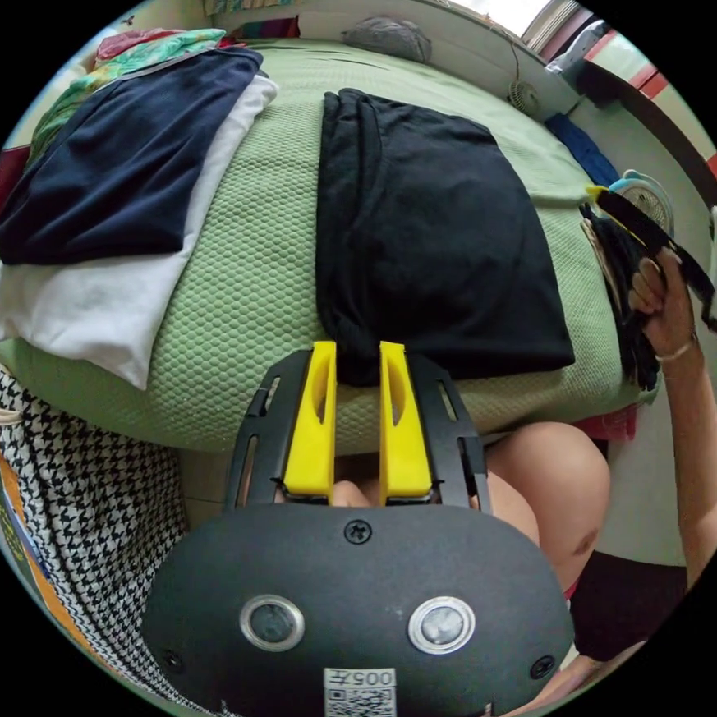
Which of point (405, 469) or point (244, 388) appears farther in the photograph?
point (244, 388)

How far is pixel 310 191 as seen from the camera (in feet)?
0.587

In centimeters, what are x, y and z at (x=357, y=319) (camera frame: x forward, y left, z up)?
(17.1, 0.1, 2.9)

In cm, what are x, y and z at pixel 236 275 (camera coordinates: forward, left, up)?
(16.0, 9.6, 6.5)

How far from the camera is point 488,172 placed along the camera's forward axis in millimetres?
224

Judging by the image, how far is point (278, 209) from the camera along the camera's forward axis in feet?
0.560

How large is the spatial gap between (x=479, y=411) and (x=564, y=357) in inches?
5.35

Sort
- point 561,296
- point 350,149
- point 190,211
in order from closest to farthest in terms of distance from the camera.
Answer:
point 190,211
point 350,149
point 561,296

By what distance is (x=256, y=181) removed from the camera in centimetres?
16.6

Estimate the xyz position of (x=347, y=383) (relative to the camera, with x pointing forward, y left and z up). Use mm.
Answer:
(178, 8, -19)

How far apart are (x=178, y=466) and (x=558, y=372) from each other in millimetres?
828

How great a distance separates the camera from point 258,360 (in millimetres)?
162

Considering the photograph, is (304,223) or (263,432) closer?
(263,432)

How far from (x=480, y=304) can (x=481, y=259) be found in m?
0.052

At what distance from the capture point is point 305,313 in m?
0.172

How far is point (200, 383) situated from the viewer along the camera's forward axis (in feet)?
0.492

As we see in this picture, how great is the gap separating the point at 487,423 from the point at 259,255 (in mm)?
263

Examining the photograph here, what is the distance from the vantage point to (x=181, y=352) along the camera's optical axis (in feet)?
0.474

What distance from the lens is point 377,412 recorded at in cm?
17.9

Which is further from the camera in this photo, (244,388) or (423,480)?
(244,388)

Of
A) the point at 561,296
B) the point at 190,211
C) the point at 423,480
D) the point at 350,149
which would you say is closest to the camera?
the point at 423,480

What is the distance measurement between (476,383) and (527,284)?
132 mm
